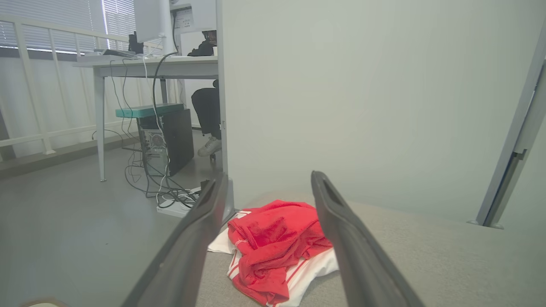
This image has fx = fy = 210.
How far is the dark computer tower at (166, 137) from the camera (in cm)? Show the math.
True size ~ 45.2 cm
Edge pixels: (163, 114), (171, 175)
Size in the image = sqrt((171 - 163)**2 + (175 - 114)**2) = 62 px
Depth = focal length * true size / size in the image = 210 * 45.2 / 62 = 153.1 cm
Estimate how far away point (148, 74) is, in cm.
100.3
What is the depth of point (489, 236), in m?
0.407
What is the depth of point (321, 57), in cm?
70.2
